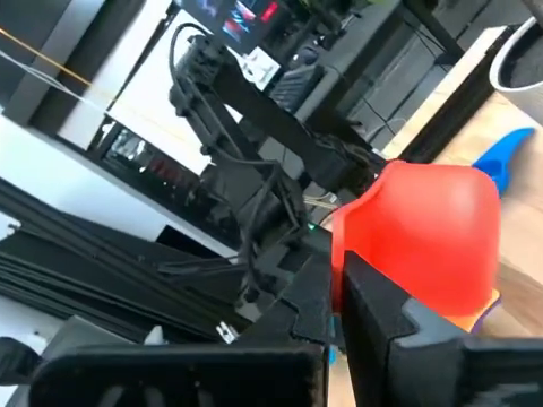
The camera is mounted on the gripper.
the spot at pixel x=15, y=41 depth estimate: 3.05 meters.
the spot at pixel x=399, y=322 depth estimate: 0.06 meters.
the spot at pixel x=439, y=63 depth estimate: 3.03 meters.
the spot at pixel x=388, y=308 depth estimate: 0.07 meters.
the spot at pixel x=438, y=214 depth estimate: 0.12 meters.
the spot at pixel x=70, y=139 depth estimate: 3.48 meters.
